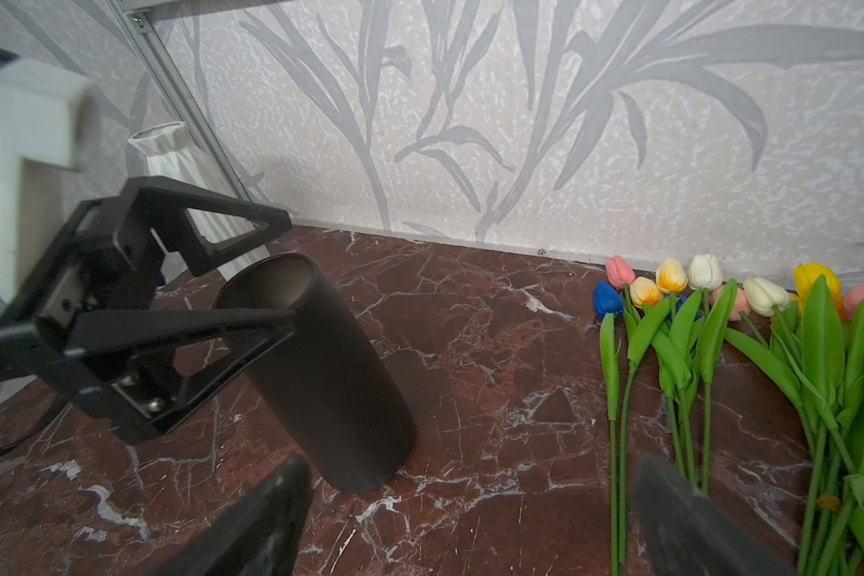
**Question:** With sorted(objs, key=lambda o: o.x), would the pink tulip near (619, 271) appear after or before a detection at the image's centre column? Format: JSON
**Answer:** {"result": "after"}

**Question:** For an observer opposite the camera and looking at it, does the blue tulip near (606, 299) appear to the left of the black cylindrical vase? Format: JSON
**Answer:** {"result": "yes"}

**Question:** Which way, right or left in the image, would the pink tulip near (619, 271) be shoved if the black cylindrical vase were pushed straight into it? Format: JSON
**Answer:** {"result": "right"}

**Question:** Gripper's trailing side when heading for the blue tulip near (606, 299), camera view: right or left? Format: JSON
**Answer:** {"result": "left"}

